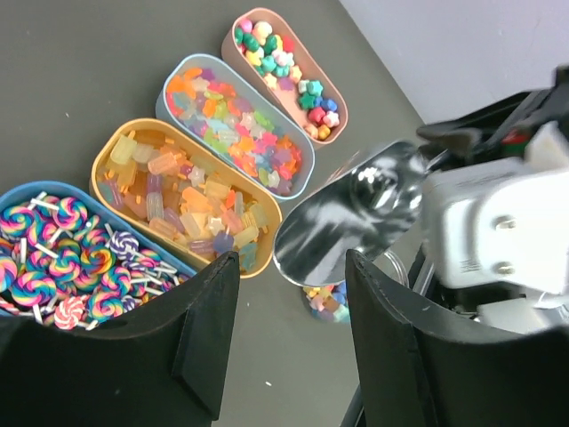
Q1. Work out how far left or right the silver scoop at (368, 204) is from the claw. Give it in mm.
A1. Right 42 millimeters.

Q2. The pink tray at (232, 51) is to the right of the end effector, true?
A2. No.

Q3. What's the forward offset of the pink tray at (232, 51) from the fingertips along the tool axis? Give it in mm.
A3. About 330 millimeters.

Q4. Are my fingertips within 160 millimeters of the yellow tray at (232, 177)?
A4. No.

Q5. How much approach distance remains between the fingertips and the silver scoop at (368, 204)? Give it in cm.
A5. About 4.7 centimeters.

